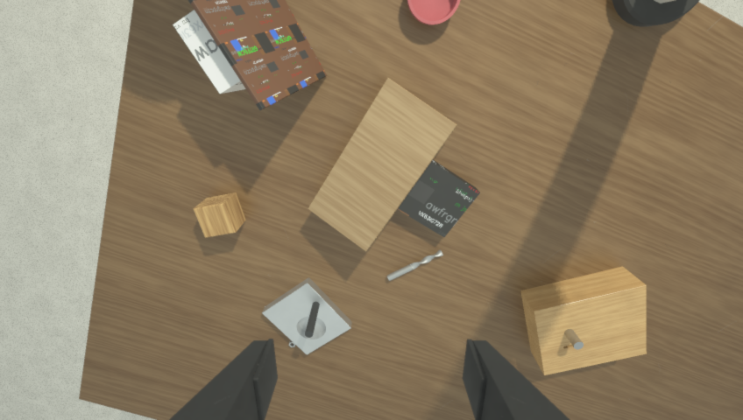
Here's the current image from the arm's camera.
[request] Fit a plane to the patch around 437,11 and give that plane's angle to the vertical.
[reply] 90°
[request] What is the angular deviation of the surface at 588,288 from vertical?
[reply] 0°
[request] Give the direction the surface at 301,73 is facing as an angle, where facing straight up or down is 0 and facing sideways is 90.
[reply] 62°
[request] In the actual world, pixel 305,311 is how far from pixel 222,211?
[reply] 19.1 centimetres
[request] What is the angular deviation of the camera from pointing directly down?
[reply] 23°
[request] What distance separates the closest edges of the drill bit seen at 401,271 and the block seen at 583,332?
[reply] 13.6 centimetres
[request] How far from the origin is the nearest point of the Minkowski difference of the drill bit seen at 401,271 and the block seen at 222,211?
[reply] 20.9 centimetres
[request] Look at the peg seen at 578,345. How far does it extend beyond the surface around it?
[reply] 2.5 centimetres
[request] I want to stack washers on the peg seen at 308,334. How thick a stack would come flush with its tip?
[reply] 6.1 centimetres
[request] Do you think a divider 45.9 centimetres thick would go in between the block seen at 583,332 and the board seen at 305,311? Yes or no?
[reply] No
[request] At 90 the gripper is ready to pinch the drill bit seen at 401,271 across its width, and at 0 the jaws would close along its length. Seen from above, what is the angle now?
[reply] 30°
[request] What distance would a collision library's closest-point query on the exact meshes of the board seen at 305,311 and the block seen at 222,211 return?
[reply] 12.0 centimetres
